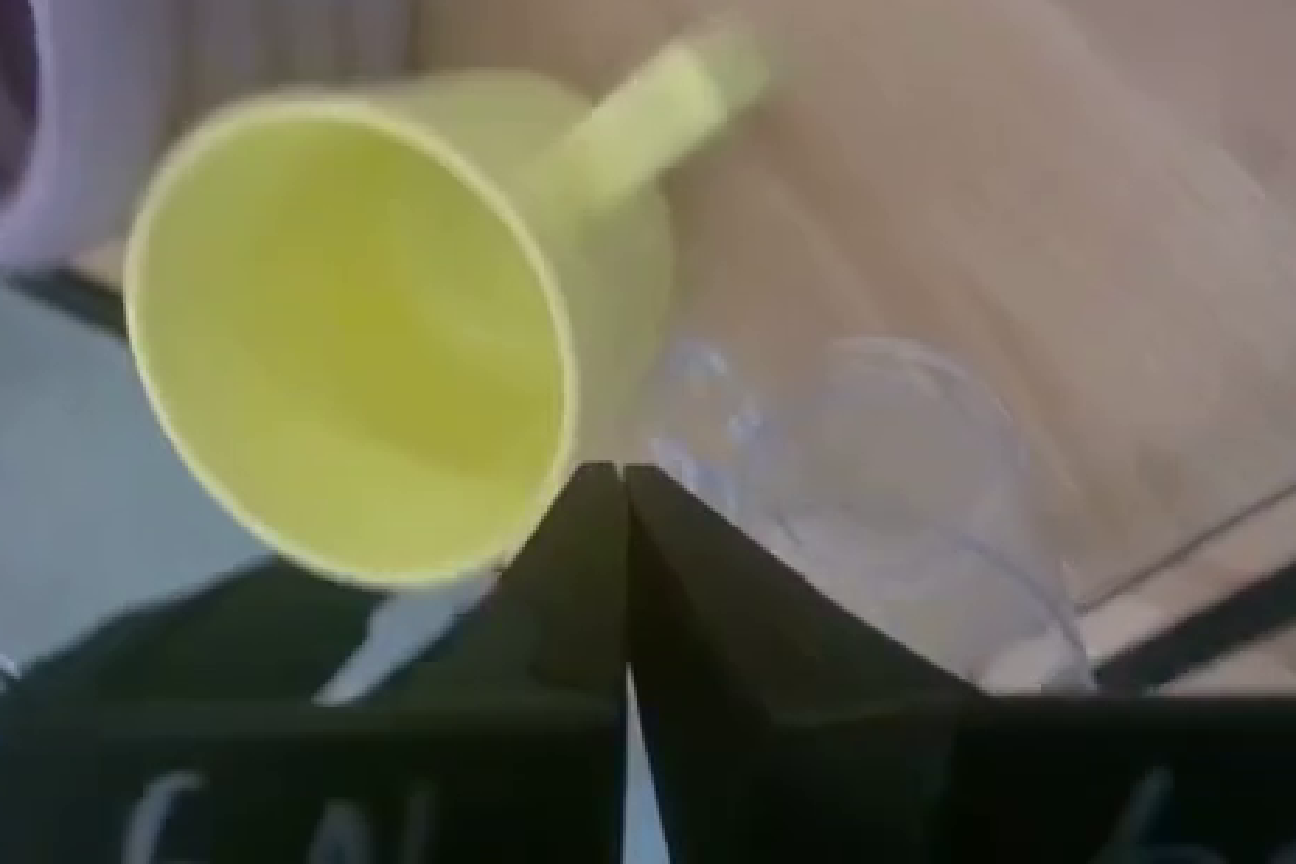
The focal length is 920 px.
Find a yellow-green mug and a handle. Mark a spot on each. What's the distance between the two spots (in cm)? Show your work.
Yellow-green mug: at (399, 270), depth ≈ 21.4 cm
Handle: at (699, 79), depth ≈ 13.1 cm
Offset in the image plane ≈ 5.9 cm
Depth offset = 21.4 - 13.1 = 8.3 cm
Total distance = √(offset in the image plane² + depth offset²) = √(5.9² + 8.3²) = 10.2 cm
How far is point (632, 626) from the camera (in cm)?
9.1
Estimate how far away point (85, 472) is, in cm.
169.8
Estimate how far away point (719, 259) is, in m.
0.218
